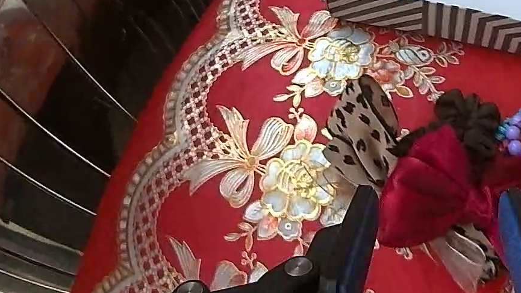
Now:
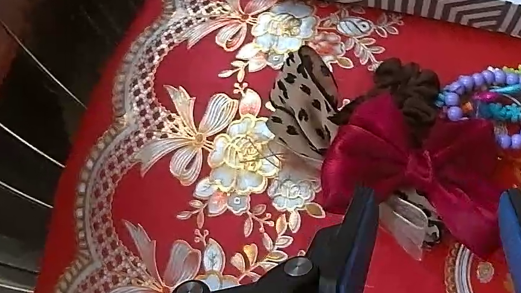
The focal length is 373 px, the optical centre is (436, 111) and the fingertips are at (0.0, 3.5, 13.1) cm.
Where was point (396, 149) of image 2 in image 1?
[455, 182]
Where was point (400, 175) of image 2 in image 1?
[459, 209]
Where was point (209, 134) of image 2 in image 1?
[262, 157]
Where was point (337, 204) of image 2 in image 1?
[394, 237]
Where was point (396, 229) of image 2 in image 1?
[452, 264]
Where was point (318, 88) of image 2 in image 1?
[378, 119]
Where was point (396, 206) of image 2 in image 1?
[453, 241]
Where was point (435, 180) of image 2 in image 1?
[494, 216]
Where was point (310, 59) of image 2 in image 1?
[370, 89]
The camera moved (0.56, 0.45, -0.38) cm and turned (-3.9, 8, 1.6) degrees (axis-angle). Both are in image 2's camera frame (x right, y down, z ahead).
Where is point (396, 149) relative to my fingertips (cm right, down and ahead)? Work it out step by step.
In image 1: (455, 182)
Lens distortion: small
Without the rotation = (455, 182) rotated by (3.9, -8, -1.6) degrees = (404, 156)
Disparity in x = 404 - 396 = 8 px, too small to triangulate
Depth by eye ≈ 19.1 cm
Right of the camera = (x - centre x) · depth / focal length = (396 - 436) · 19.1 / 373 = -2.0 cm
Down from the camera = (y - centre y) · depth / focal length = (149 - 111) · 19.1 / 373 = 1.9 cm
Offset = (right, down, depth) - fingertips = (-2.0, 1.9, 19.1) - (0.0, 3.5, 13.1) = (-2.0, -1.6, 6.0) cm
Between the fingers? no
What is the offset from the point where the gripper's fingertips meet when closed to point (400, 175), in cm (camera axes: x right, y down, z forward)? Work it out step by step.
In image 1: (459, 209)
Lens distortion: small
Without the rotation = (459, 209) rotated by (3.9, -8, -1.6) degrees = (409, 182)
Disparity in x = 409 - 400 = 9 px, too small to triangulate
Depth by eye ≈ 18.9 cm
Right of the camera = (x - centre x) · depth / focal length = (400 - 436) · 18.9 / 373 = -1.8 cm
Down from the camera = (y - centre y) · depth / focal length = (175 - 111) · 18.9 / 373 = 3.2 cm
Offset = (right, down, depth) - fingertips = (-1.8, 3.2, 18.9) - (0.0, 3.5, 13.1) = (-1.8, -0.3, 5.8) cm
Between the fingers? no
